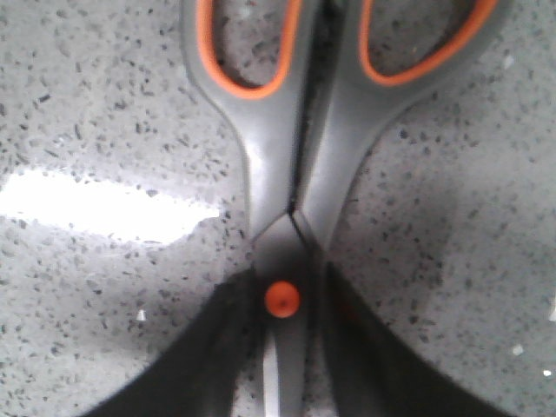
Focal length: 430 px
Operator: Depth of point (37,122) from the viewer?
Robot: 11.5 centimeters
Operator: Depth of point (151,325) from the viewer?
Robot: 12.5 centimeters
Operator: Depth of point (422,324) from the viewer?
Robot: 12.8 centimeters
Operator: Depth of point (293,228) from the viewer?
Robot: 11.2 centimeters
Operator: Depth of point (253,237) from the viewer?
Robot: 11.4 centimeters
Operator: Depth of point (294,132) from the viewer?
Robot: 11.0 centimeters
